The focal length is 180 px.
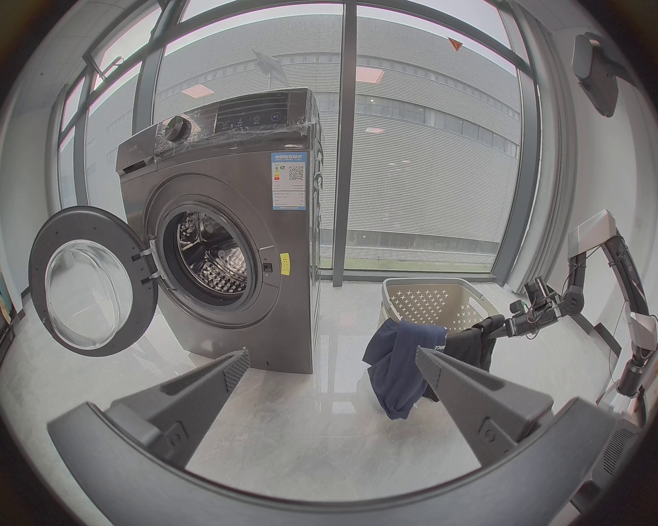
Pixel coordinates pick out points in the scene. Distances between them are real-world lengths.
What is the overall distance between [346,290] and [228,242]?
767mm

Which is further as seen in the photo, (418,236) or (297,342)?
(418,236)

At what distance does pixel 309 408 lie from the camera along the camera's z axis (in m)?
0.500

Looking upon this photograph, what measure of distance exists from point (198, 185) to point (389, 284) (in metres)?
0.629

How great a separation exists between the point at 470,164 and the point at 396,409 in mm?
1480

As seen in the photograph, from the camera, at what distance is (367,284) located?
48.76 inches

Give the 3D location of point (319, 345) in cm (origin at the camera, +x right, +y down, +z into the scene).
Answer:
(-3.9, 37.2, 75.7)

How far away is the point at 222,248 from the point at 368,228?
89.1cm

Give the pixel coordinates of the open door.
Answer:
(89, 281)

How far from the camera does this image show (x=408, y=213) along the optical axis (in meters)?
1.125

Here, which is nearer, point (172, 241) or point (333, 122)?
point (172, 241)

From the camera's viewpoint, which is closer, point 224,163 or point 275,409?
point 224,163

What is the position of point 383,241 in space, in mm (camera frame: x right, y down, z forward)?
(389, -155, 1223)

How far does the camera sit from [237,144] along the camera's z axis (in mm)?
279

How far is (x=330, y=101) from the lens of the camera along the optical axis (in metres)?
0.780

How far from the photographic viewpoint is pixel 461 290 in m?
0.605

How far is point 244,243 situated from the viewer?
38.2 centimetres

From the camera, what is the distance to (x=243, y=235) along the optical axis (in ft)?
1.241
